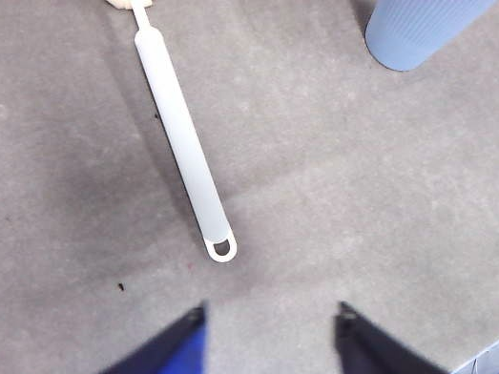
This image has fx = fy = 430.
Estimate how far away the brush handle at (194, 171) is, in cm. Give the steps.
Actual size ~ 17.4 cm
Endpoints: (142, 21), (226, 260)
Apparent size = sqrt((226 - 142)**2 + (260 - 21)**2) = 253 px
Distance from the camera = focal length * actual size / apparent size = 430 * 17.4 / 253 = 29.6 cm
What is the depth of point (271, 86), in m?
0.333
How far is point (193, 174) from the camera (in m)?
0.282
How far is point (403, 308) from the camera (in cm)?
30.8
